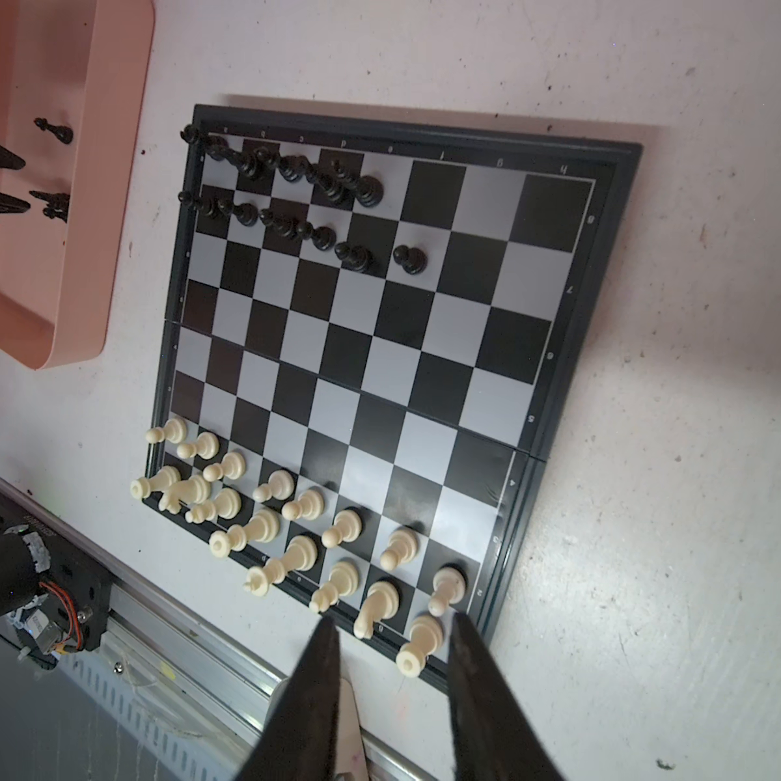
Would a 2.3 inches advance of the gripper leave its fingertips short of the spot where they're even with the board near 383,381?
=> Yes.
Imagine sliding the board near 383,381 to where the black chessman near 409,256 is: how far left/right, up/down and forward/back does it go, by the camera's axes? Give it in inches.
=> Right: 0.5 inches, then up: 2.1 inches, then back: 0.8 inches.
